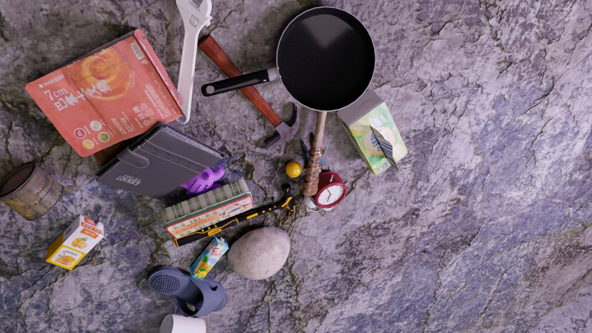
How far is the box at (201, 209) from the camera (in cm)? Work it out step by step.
Edges: (164, 226), (251, 192)
Actual span parallel to the image plane ≈ 21.6 cm
Span in pixels = sqrt((251 - 164)^2 + (226 - 192)^2) = 93 px
Focal length ≈ 420 px
Distance from the camera = focal length * actual span / span in pixels = 420 * 21.6 / 93 = 97.5 cm
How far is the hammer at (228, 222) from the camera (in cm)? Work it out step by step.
Edges: (176, 245), (291, 188)
Actual span parallel to the image plane ≈ 32.5 cm
Span in pixels = sqrt((291 - 176)^2 + (245 - 188)^2) = 128 px
Distance from the camera = focal length * actual span / span in pixels = 420 * 32.5 / 128 = 106.6 cm
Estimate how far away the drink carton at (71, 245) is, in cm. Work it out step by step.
Edges: (96, 221), (54, 264)
Actual span parallel to the image plane ≈ 13.3 cm
Span in pixels = sqrt((96 - 54)^2 + (264 - 221)^2) = 60 px
Distance from the camera = focal length * actual span / span in pixels = 420 * 13.3 / 60 = 93.1 cm
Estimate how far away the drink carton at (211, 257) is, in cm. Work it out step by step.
Edges: (224, 239), (192, 277)
Actual span parallel to the image plane ≈ 12.9 cm
Span in pixels = sqrt((224 - 192)^2 + (277 - 239)^2) = 50 px
Distance from the camera = focal length * actual span / span in pixels = 420 * 12.9 / 50 = 108.4 cm
